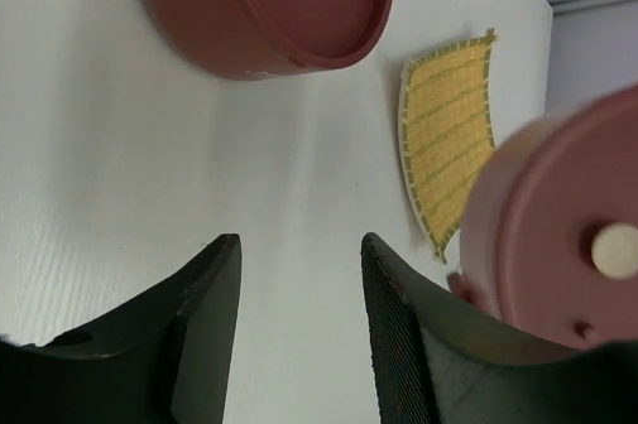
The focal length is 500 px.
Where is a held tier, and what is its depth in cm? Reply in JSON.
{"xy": [450, 131], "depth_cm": 58.3}
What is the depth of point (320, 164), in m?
0.42
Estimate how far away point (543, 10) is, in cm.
82.1
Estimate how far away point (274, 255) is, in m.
0.39
